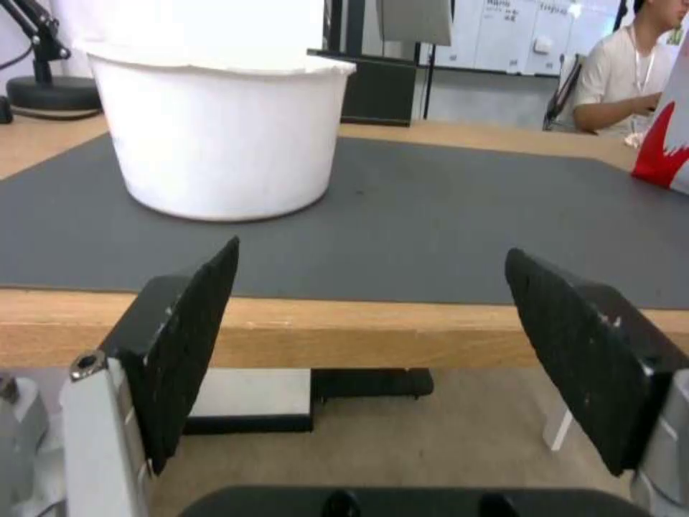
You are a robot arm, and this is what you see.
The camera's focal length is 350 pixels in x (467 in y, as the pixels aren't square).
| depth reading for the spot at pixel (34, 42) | 56.2 centimeters. |
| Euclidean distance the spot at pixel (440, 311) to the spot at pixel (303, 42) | 67.5 centimeters. |
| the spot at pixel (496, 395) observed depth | 128.9 centimeters. |
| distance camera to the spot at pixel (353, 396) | 121.3 centimeters. |
